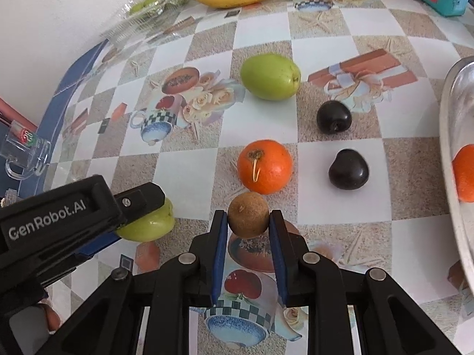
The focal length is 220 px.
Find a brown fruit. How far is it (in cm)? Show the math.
Position in the image: (249, 207)
Edge pixels: (248, 192), (248, 238)
Apparent span = 238 - 192 = 46 px
Real span: about 2.6 cm
Depth = focal length * real span / apparent span = 220 * 2.6 / 46 = 12.4 cm
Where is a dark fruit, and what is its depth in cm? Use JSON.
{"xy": [349, 168], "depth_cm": 12.8}
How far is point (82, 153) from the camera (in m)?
0.265
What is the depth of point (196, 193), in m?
0.176
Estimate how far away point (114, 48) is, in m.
0.385
